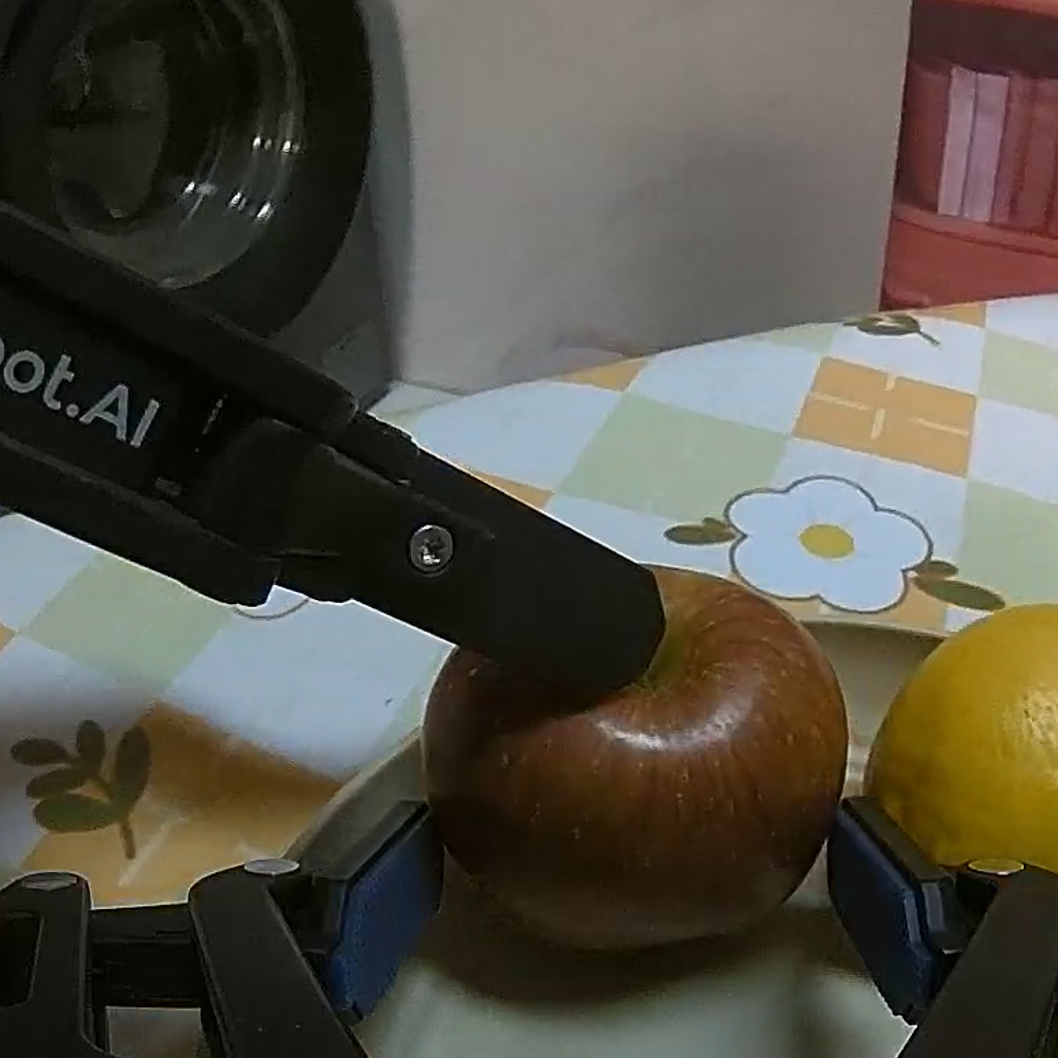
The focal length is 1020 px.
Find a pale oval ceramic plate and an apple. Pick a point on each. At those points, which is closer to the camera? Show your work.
Pale oval ceramic plate: pixel (768, 1013), depth ≈ 16.1 cm
Apple: pixel (670, 809), depth ≈ 12.1 cm
Compare the depths: 12.1 < 16.1
Closer: apple
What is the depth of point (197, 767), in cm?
20.5
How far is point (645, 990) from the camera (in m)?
0.164
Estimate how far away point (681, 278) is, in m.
1.066
